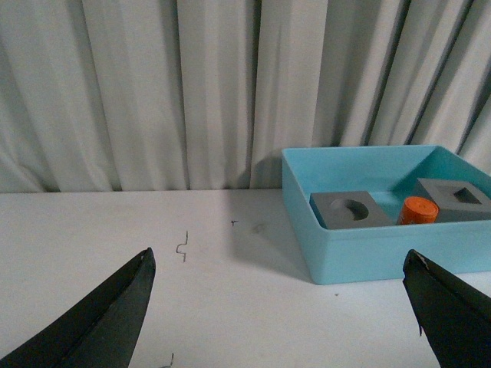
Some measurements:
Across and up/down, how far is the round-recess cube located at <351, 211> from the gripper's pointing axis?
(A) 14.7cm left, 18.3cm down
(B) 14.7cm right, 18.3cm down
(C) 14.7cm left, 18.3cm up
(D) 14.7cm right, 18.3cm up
(B)
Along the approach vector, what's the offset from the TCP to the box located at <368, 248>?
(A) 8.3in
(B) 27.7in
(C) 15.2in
(A)
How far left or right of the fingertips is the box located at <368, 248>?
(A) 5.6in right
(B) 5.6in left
(A)
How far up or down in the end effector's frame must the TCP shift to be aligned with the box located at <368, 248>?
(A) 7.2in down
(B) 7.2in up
(A)
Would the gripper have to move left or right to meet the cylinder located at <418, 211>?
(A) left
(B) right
(B)
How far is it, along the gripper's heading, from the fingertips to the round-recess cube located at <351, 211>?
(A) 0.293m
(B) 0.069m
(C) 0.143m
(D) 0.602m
(A)
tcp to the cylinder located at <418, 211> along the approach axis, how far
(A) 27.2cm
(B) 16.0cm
(A)
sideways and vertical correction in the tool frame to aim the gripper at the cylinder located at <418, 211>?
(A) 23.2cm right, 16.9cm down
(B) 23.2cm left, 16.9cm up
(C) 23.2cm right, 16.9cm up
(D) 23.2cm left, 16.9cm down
(A)
